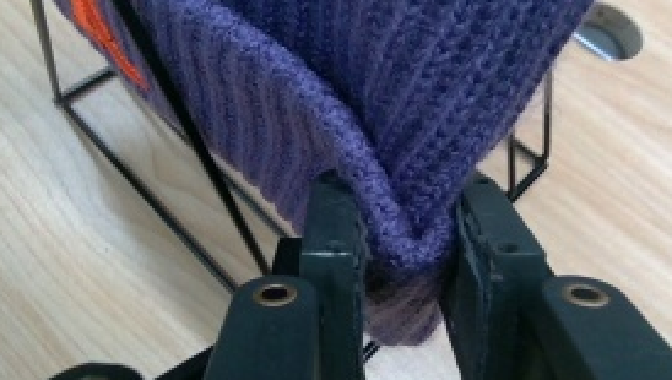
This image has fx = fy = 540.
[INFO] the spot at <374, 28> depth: 7 cm.
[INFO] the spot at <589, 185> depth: 27 cm.
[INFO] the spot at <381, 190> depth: 8 cm.
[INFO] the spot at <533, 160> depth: 27 cm.
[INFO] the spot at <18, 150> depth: 25 cm.
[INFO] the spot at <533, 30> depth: 6 cm.
